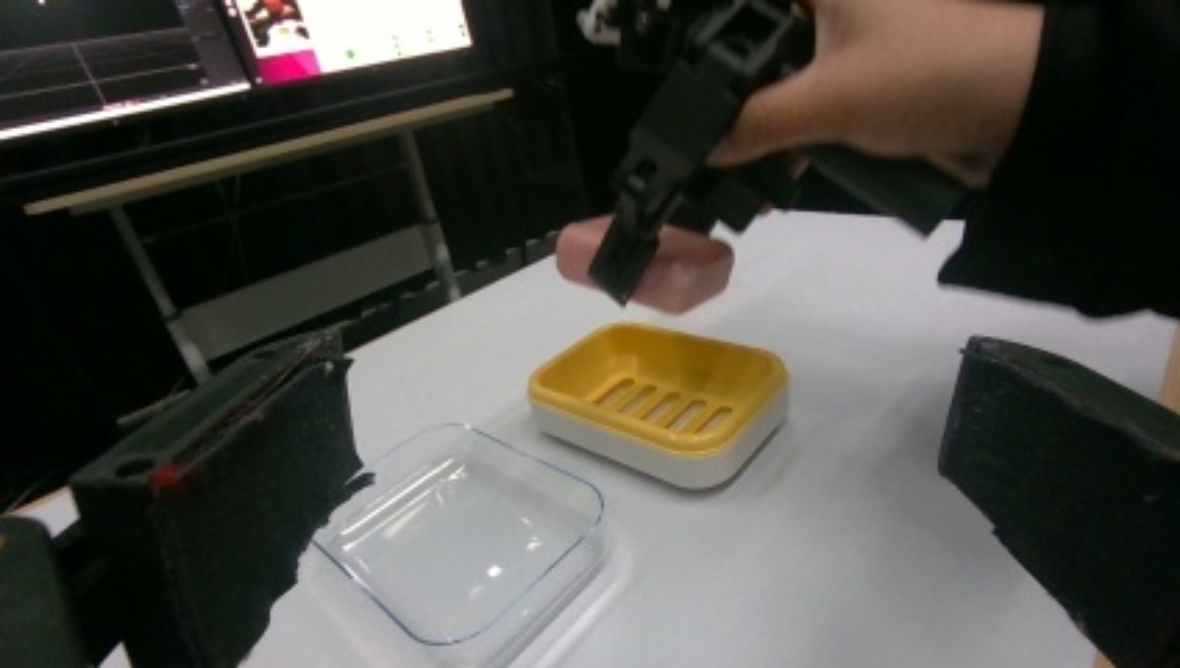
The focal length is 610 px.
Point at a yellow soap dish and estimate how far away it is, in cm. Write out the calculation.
Position in the image: (660, 399)
Endpoints: (529, 376), (774, 430)
Apparent span = sqrt((774 - 529)^2 + (430 - 376)^2) = 251 px
True span: about 13.8 cm
Depth = focal length * true span / apparent span = 610 * 13.8 / 251 = 33.5 cm
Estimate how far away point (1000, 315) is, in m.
0.389
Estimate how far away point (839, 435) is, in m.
0.314
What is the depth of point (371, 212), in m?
1.960
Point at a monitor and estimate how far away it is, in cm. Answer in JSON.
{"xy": [237, 48], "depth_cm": 150.0}
